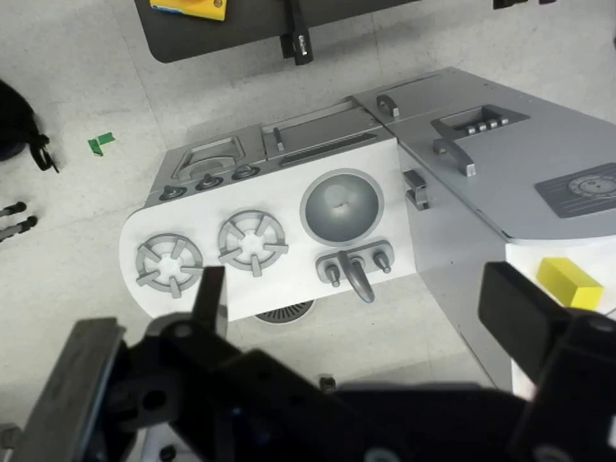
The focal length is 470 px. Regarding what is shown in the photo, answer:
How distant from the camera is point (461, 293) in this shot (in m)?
0.76

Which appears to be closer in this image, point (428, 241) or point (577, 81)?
point (428, 241)

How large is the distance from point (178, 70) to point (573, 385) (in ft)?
4.19

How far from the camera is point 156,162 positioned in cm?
133.0

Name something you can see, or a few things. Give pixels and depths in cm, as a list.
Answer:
- faucet (357, 276): 87.5 cm
- yellow block (570, 283): 53.2 cm

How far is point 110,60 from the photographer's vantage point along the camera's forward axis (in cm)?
118.6

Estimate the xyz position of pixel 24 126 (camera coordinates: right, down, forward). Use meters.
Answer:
(-0.742, -0.273, 1.177)

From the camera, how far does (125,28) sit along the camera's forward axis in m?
1.16

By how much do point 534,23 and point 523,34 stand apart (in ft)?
0.11

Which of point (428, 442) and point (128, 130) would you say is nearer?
point (428, 442)

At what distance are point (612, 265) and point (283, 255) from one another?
55.4cm

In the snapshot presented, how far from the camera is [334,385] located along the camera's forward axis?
181.8cm

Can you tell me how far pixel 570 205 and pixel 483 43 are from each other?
86.8 centimetres

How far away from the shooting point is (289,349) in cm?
171.0

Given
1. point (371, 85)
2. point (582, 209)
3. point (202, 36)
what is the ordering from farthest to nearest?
point (371, 85), point (582, 209), point (202, 36)

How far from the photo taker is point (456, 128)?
88.6cm

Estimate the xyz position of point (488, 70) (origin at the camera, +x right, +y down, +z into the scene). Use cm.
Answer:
(49.1, -44.0, 133.3)

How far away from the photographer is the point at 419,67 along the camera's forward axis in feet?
4.28
